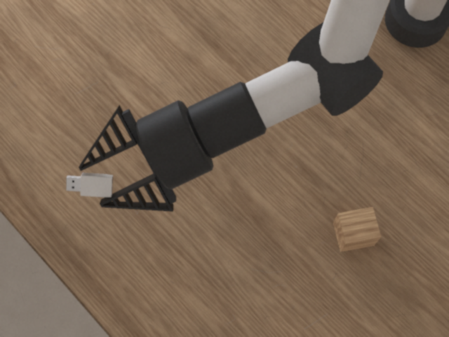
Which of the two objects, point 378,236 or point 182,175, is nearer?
point 182,175

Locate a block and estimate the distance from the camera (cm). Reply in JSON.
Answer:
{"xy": [356, 229], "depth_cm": 67.4}

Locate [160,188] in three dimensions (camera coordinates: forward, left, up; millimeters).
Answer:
(590, 53, -16)

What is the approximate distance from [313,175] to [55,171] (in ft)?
0.860

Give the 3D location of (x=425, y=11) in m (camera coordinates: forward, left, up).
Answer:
(0.737, -0.207, 0.162)

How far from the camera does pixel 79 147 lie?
0.736 m

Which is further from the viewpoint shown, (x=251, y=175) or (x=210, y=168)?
(x=251, y=175)

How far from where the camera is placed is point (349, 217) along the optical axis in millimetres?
678

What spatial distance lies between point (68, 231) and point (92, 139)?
100mm

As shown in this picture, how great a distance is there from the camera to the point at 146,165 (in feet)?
2.392

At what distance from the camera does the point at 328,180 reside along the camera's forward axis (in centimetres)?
72.5

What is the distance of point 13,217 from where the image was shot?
0.708 meters

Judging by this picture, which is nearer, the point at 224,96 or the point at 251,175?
the point at 224,96

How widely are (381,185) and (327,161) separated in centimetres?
5.9

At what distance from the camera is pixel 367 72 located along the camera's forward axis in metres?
0.545

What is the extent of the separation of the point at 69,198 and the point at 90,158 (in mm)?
147

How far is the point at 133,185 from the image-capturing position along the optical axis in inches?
23.48

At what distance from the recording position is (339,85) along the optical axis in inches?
21.49
